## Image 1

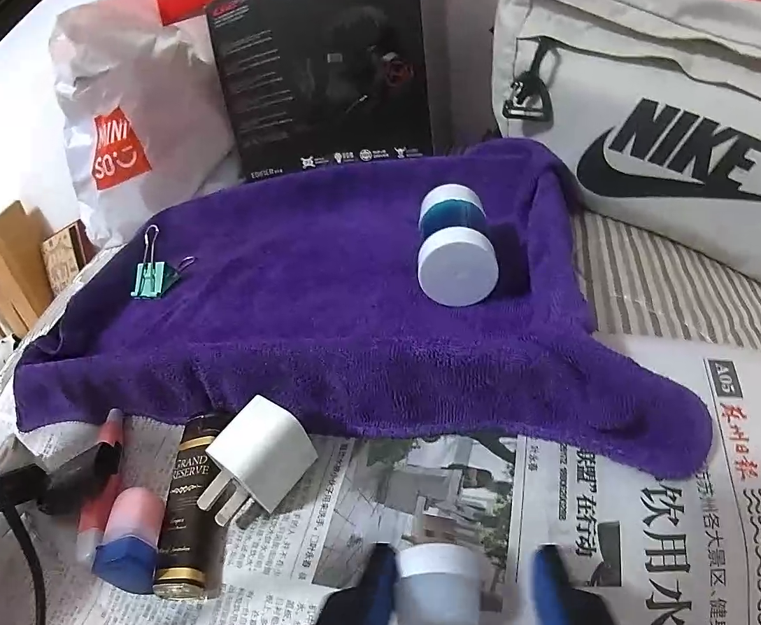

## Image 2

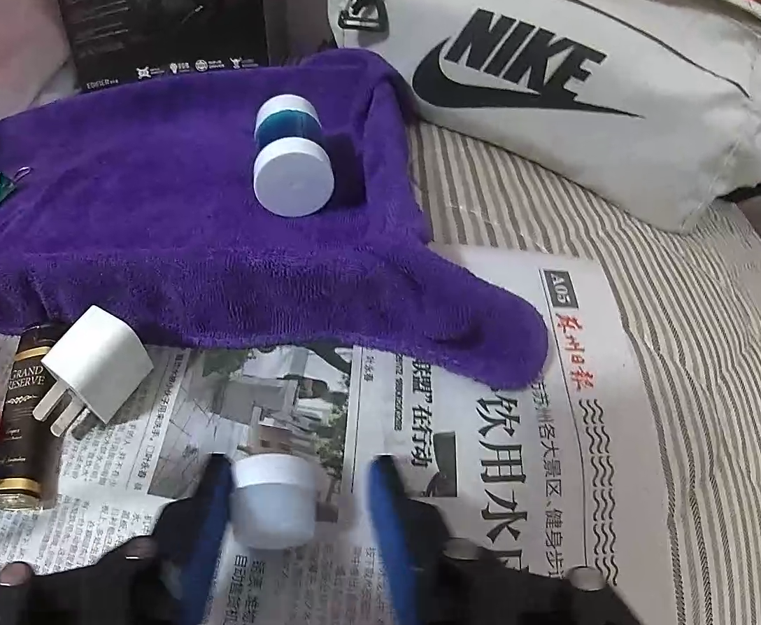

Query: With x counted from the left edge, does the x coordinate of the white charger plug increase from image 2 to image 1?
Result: Yes.
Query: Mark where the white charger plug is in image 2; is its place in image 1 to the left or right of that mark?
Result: Right.
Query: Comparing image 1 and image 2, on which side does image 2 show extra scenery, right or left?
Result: Right.
